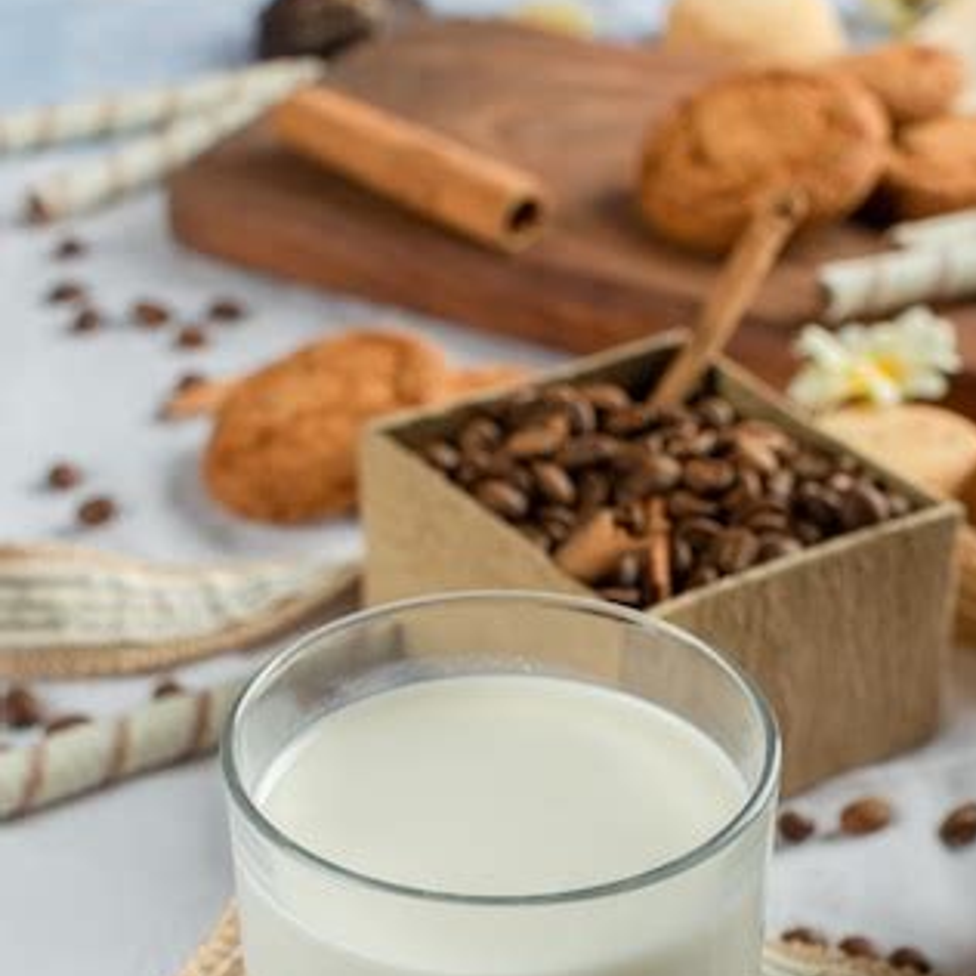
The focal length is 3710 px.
**Question:** Which is nearer to the camera, would you say: the glass of milk or the cinnamon stick located at (415, 168)?
**Answer:** the glass of milk

**Question:** How long would the cinnamon stick located at (415, 168) be if I held it up to a ruler? I need it in millimetres.
**Answer:** approx. 69mm

